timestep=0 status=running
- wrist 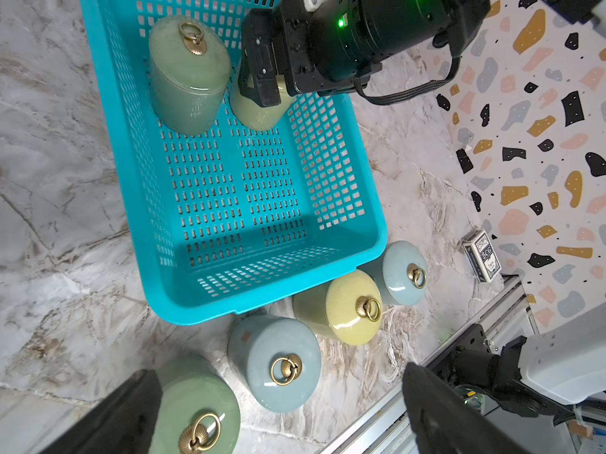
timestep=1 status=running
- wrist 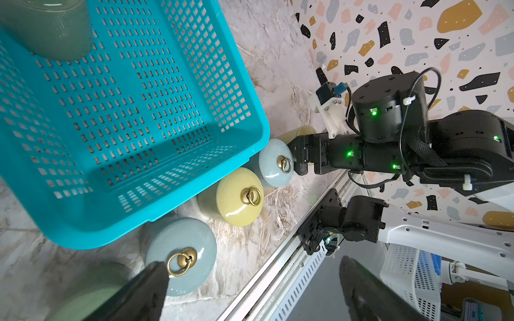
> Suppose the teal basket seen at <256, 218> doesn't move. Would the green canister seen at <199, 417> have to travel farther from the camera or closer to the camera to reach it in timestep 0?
farther
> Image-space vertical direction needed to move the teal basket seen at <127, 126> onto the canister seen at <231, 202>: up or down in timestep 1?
down
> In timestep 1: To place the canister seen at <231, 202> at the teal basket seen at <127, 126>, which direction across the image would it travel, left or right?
left
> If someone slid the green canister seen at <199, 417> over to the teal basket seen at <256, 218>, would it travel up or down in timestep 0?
up
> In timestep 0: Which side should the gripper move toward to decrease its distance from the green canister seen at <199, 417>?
left
